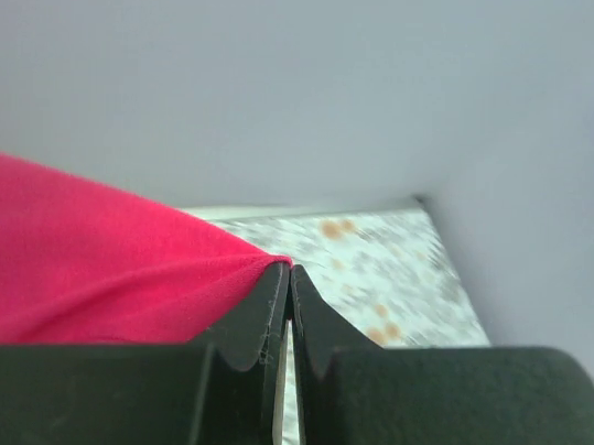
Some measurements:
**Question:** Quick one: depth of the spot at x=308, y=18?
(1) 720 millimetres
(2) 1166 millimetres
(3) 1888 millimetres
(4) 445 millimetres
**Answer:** 4

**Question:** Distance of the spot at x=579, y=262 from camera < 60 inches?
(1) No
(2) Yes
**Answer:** 2

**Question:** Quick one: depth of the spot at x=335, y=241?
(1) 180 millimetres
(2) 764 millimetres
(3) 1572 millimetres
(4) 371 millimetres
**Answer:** 2

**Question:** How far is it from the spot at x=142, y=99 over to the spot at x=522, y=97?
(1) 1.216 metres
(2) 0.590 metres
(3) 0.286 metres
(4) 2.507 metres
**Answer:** 2

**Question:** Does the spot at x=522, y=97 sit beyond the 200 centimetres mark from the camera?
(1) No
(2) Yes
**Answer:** 1

